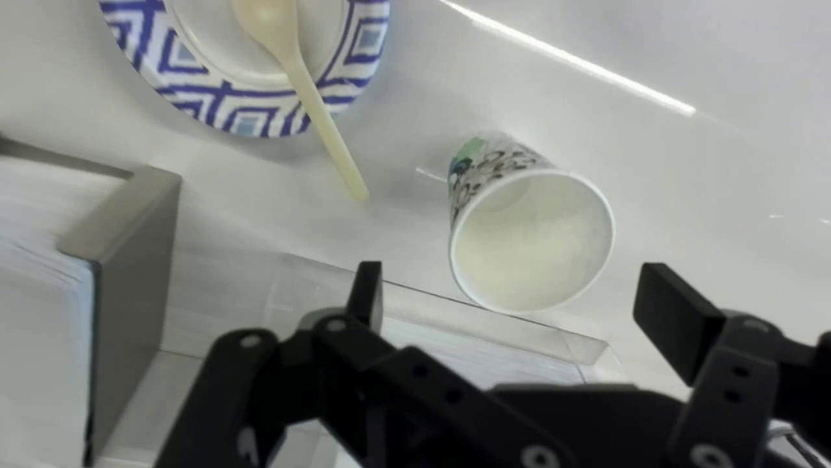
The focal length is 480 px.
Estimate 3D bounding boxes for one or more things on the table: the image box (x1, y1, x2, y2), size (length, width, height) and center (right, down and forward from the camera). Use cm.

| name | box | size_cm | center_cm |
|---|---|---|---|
| white paper cup | [448, 133, 615, 315] | [8.5, 8.4, 10.9] | [5.8, -1.9, 29.9] |

